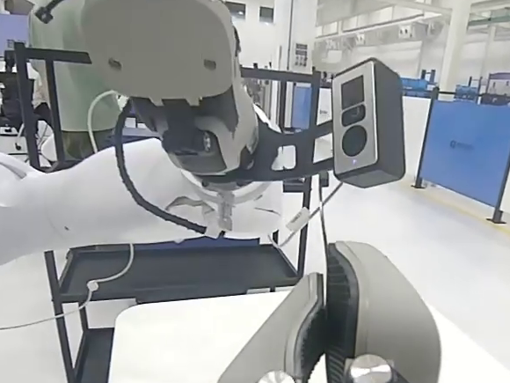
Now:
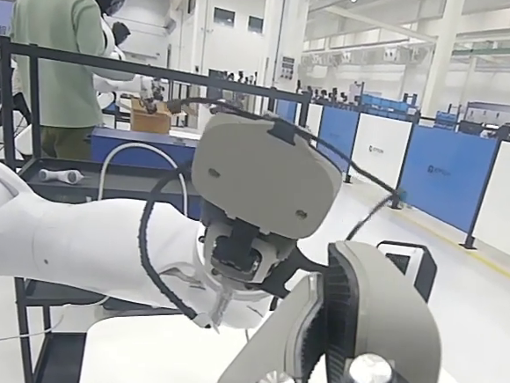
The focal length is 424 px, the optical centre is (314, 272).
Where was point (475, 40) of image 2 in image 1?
[492, 8]
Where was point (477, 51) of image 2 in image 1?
[495, 19]
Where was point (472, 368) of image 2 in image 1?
[506, 343]
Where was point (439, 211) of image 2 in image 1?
[464, 187]
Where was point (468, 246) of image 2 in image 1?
[496, 220]
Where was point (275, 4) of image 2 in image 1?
out of view
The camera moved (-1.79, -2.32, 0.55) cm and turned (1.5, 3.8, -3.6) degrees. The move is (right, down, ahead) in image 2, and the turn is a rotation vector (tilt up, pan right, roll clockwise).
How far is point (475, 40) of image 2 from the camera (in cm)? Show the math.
Same point in image 1: (492, 8)
Lens distortion: small
Corrected for the turn = (492, 8) rotated by (-1.5, -3.8, 3.6) degrees = (472, 40)
Shift in x = 472 - 475 = -3 px, too small to triangulate
Depth ≈ 569.7 cm
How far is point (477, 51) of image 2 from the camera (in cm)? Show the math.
Same point in image 1: (495, 19)
Lens distortion: small
Corrected for the turn = (495, 19) rotated by (-1.5, -3.8, 3.6) degrees = (475, 51)
Shift in x = 475 - 477 = -2 px, too small to triangulate
Depth ≈ 560.8 cm
